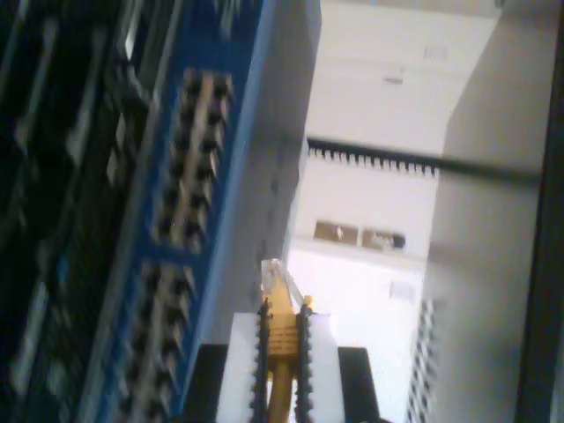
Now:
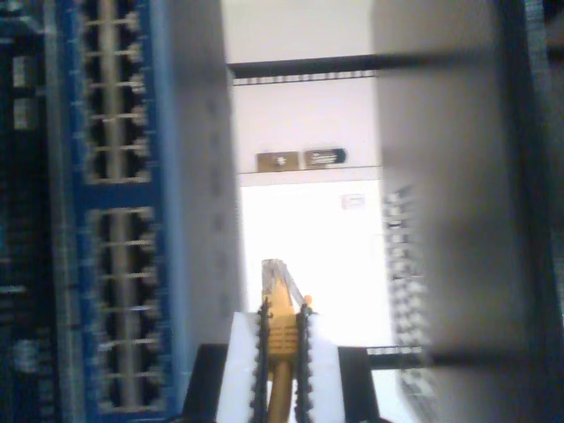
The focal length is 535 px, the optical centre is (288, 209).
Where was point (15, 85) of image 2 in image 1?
[116, 138]
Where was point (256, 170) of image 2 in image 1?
[314, 236]
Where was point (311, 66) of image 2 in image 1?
[384, 153]
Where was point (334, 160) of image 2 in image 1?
[391, 244]
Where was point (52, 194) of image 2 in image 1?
[119, 237]
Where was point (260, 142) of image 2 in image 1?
[323, 211]
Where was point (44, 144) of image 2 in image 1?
[125, 193]
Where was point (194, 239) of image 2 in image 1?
[228, 303]
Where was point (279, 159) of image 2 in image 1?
[339, 230]
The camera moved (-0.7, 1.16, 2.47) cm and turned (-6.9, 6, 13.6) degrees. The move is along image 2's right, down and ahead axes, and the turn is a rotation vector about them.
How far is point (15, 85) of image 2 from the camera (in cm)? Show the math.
Same point in image 1: (116, 138)
Lens distortion: small
Corrected for the turn = (116, 138) rotated by (6.9, -6, -13.6) degrees = (27, 120)
Disparity in y = 120 − 85 = 35 px
Pixels from centre = 120 − 209 = -89 px
Depth = (focal length × move down − pixels from centre × move ahead) ÷ disparity = (535 × 1.16 − (-89) × 2.47) ÷ 35 = (620.6 − (-219.83)) ÷ 35 = 840.43 ÷ 35 = 24.0 cm
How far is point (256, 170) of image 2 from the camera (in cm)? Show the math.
Same point in image 1: (314, 236)
Lens distortion: small
Corrected for the turn = (314, 236) rotated by (6.9, -6, -13.6) degrees = (256, 172)
Disparity in y = 172 − 170 = 2 px, too small to triangulate
Depth ≈ 348.0 cm
